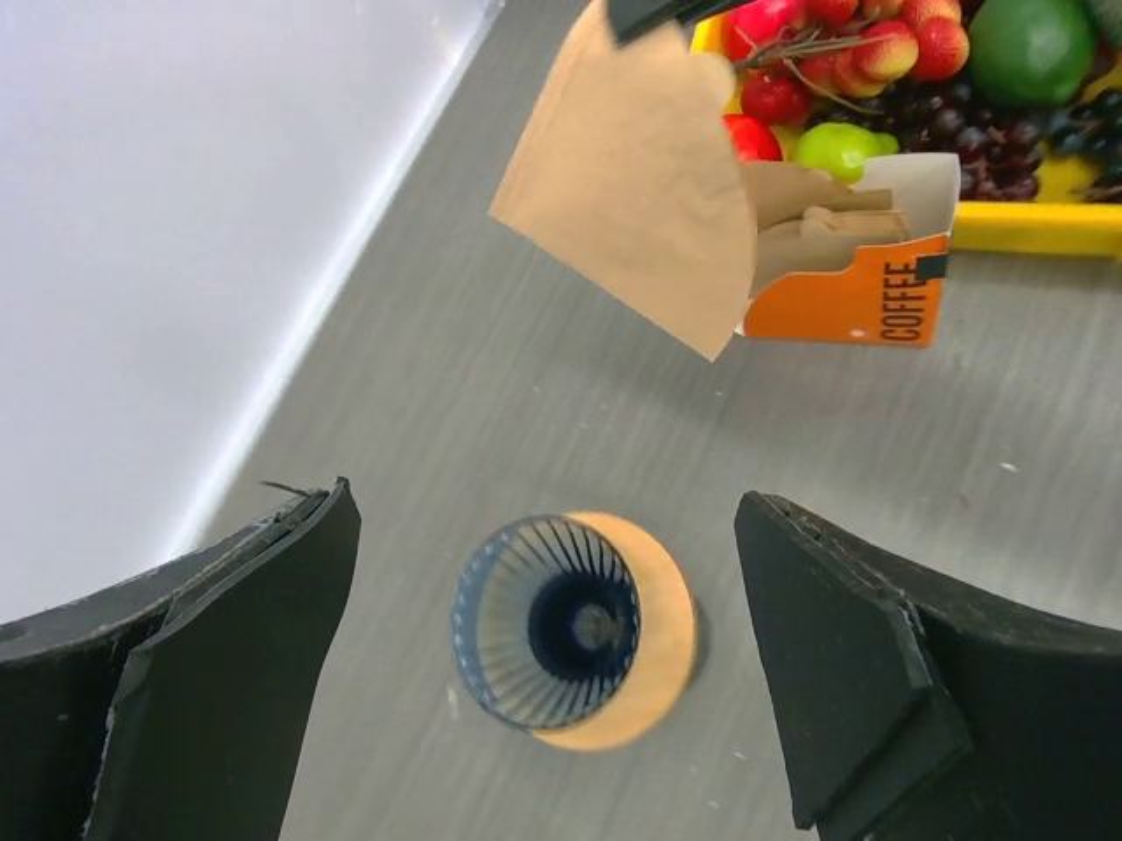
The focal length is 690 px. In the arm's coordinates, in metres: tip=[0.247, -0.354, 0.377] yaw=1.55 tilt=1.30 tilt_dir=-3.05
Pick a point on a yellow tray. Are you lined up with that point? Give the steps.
Yellow tray: pixel (1049, 226)
Going straight down, the gripper lands at: (757, 644)
Error right in the picture ≈ 0.210 m
Error up in the picture ≈ 0.227 m
Picture right, in the arm's axes = (cos(yaw), sin(yaw)) = (cos(1.55), sin(1.55)) = (0.021, 1.000)
Picture up, in the arm's axes = (-sin(yaw), cos(yaw)) = (-1.000, 0.021)
Move = error right × picture right + error up × picture up = 0.210 × (0.021, 1.000) + 0.227 × (-1.000, 0.021) = (-0.223, 0.215) m
Target = tip + move = (0.247, -0.354) + (-0.223, 0.215) = (0.024, -0.139) m
Length of the move = √((-0.223)² + 0.215²) = 0.310 m
Lined up (within 0.02 m)? 0.310 ≥ 0.02, so no
